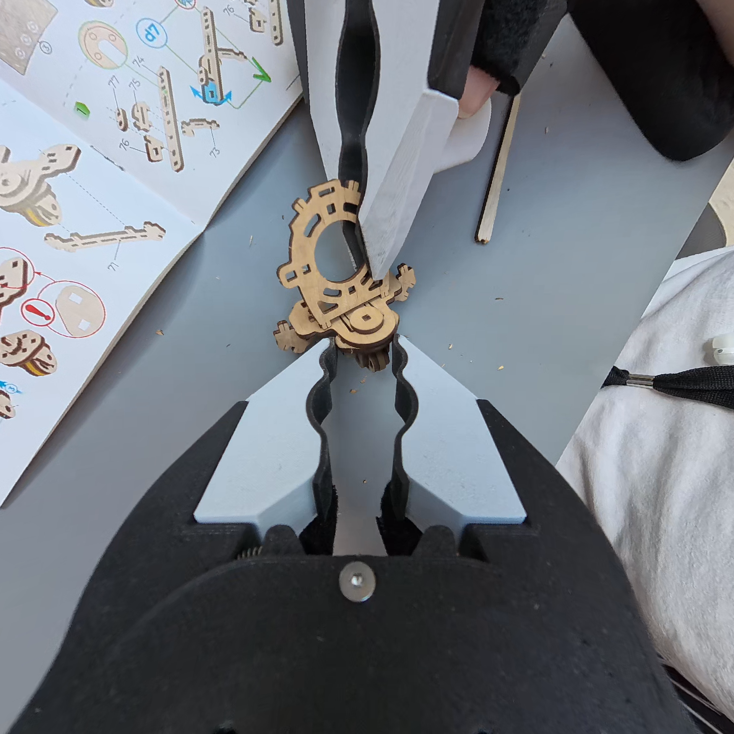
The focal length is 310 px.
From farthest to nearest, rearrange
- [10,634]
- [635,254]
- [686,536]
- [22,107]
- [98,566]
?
[635,254] > [686,536] > [10,634] > [22,107] > [98,566]

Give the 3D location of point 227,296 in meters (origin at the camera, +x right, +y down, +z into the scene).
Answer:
(-0.067, -0.034, 0.147)

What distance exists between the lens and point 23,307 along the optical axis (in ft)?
0.386

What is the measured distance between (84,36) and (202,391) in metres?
0.140

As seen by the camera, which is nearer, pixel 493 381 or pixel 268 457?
pixel 268 457

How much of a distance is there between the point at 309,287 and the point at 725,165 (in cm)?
32.8

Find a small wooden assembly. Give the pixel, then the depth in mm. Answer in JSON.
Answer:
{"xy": [367, 322], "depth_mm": 133}

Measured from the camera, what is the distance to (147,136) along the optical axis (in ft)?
0.407

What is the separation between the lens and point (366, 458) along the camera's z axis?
182 millimetres

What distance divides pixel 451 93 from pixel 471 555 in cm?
11.8

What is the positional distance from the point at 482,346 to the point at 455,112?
12.8cm

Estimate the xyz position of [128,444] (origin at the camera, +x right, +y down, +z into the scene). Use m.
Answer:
(-0.111, 0.036, 0.144)

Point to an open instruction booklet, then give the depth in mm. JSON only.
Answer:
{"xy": [99, 159], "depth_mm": 122}

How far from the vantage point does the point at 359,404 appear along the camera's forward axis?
17.5 centimetres

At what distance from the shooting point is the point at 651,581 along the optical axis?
7.39 inches

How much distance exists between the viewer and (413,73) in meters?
0.084

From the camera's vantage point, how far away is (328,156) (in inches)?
4.65

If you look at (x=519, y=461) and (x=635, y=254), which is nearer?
(x=519, y=461)

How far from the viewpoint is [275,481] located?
0.071 metres

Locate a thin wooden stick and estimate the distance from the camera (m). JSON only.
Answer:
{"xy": [496, 171], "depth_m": 0.173}

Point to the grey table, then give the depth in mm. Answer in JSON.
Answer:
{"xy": [198, 377], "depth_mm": 148}
